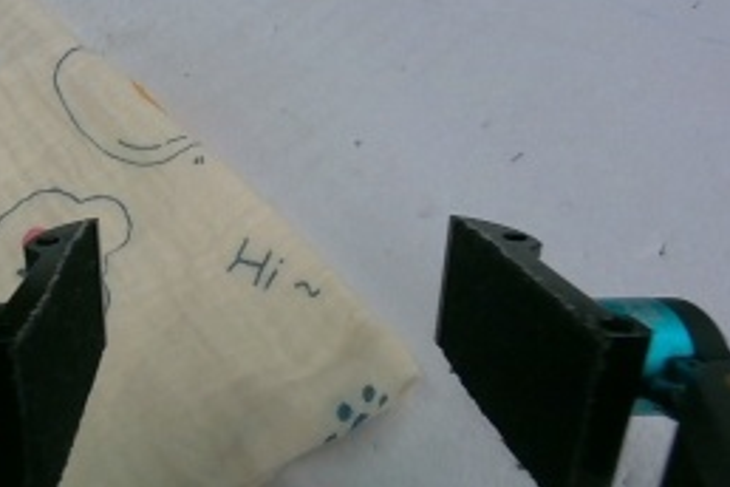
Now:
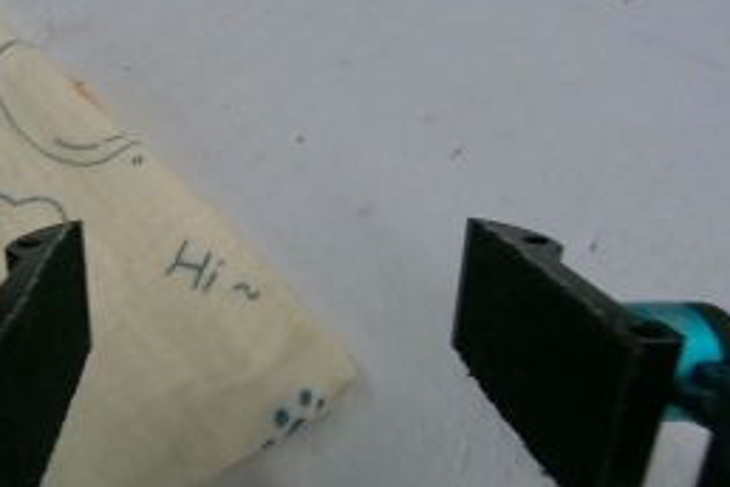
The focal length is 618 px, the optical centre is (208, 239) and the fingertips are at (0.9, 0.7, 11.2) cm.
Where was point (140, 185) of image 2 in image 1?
[201, 185]
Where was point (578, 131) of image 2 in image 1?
[644, 137]
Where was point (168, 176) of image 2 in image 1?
[228, 177]
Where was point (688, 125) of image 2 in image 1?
out of view
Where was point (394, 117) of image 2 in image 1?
[453, 122]
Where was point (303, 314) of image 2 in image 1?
[364, 312]
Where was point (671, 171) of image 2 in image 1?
out of view
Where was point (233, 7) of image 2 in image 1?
[289, 15]
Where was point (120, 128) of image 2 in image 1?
[181, 130]
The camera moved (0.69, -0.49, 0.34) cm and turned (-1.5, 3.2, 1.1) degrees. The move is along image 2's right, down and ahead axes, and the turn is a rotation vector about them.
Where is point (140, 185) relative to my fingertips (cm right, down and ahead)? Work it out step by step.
In image 1: (201, 185)
Lens distortion: small
With the camera's turn undone = (201, 185) rotated by (1.5, -3.2, -1.1) degrees = (165, 169)
Parallax in x = 165 - 140 = 25 px
Pixels from centre = 165 - 208 = -43 px
Depth = (focal length * move right - pixels from centre * move ahead) / parallax = (618 * 0.69 - (-43) * 0.34) / 25 = (426.42 - (-14.62)) / 25 = 441.04 / 25 = 17.6 cm
Right of the camera = (x - centre x) * depth / focal length = (140 - 208) * 17.6 / 618 = -1.9 cm
Down from the camera = (y - centre y) * depth / focal length = (185 - 239) * 17.6 / 618 = -1.5 cm
From the fingertips = (right, down, depth) - fingertips = (-1.9, -1.5, 17.6) - (0.9, 0.7, 11.2) = (-2.8, -2.2, 6.4) cm
Would the fingertips close on that exact spot? no
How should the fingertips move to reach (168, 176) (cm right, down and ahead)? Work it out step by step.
In image 1: (228, 177)
Lens distortion: small
With the camera's turn undone = (228, 177) rotated by (1.5, -3.2, -1.1) degrees = (192, 161)
Parallax in x = 192 - 168 = 24 px
Pixels from centre = 192 - 208 = -16 px
Depth = (focal length * move right - pixels from centre * move ahead) / parallax = (618 * 0.69 - (-16) * 0.34) / 24 = (426.42 - (-5.44)) / 24 = 431.86 / 24 = 18.0 cm
Right of the camera = (x - centre x) * depth / focal length = (168 - 208) * 18.0 / 618 = -1.2 cm
Down from the camera = (y - centre y) * depth / focal length = (176 - 239) * 18.0 / 618 = -1.8 cm
From the fingertips = (right, down, depth) - fingertips = (-1.2, -1.8, 18.0) - (0.9, 0.7, 11.2) = (-2.1, -2.5, 6.8) cm
Would the fingertips close on that exact spot? no
